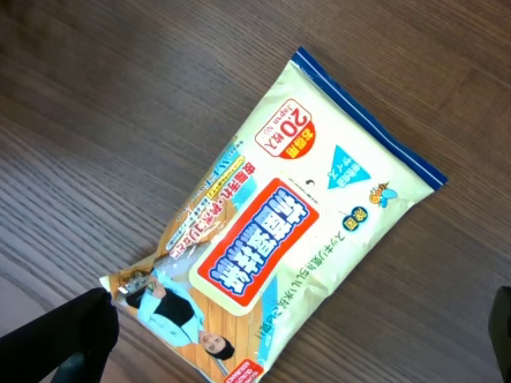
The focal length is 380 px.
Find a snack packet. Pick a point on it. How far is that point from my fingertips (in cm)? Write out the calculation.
Where the fingertips would meet: pixel (300, 309), depth ≈ 9.5 cm
Snack packet: pixel (315, 181), depth ≈ 25.5 cm
Ahead = object depth - fingertip depth = 25.5 - 9.5 = 16.0 cm
Right of the fingertips ≈ 0.9 cm
Down from the fingertips ≈ -3.0 cm
Distance = √(ahead² + right² + down²) = √(16.0² + 0.9² + (-3.0)²) = 16.3 cm
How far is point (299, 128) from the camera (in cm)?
25.4
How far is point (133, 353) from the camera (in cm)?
30.5
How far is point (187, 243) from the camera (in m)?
0.247
